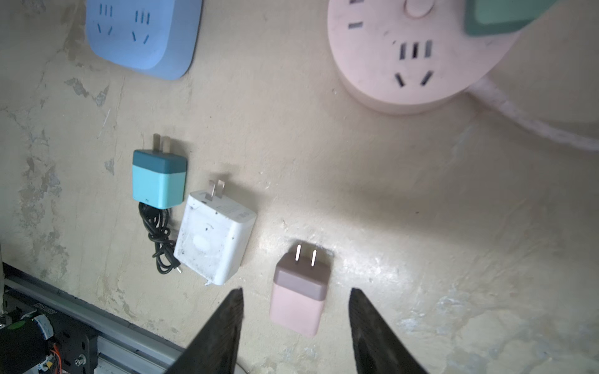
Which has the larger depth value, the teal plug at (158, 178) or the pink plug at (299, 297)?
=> The teal plug.
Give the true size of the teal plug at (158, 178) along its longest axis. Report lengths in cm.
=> 6.8 centimetres.
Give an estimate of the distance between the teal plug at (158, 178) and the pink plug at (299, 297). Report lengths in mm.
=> 153 millimetres.
